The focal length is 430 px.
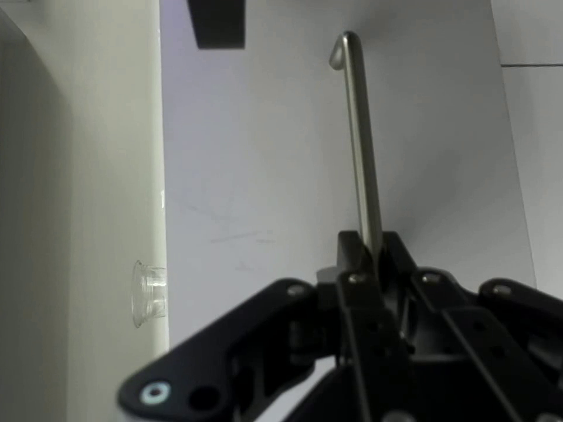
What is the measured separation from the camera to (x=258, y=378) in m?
0.11

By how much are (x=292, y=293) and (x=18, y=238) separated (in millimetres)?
1096

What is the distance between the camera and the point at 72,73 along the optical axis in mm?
1110

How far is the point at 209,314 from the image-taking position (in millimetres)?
174

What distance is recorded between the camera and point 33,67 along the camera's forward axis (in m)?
1.10

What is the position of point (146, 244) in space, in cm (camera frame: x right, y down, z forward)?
(-32.5, 8.2, 104.6)

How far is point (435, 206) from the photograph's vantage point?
0.18 metres

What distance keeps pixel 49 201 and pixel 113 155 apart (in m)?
0.18

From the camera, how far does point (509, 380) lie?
0.08m

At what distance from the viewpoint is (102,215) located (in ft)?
3.44

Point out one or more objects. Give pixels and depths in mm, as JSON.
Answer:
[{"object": "metal handle", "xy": [359, 135], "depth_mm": 174}]

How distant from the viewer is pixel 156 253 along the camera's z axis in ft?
3.43

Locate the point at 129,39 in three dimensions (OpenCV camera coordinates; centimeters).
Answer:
(-40.0, -45.1, 114.2)

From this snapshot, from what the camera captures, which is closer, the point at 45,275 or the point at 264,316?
the point at 264,316

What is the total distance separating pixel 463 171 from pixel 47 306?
1.05 m

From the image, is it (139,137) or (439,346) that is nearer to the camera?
(439,346)

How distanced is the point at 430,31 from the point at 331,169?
7.9 cm

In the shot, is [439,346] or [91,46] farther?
[91,46]
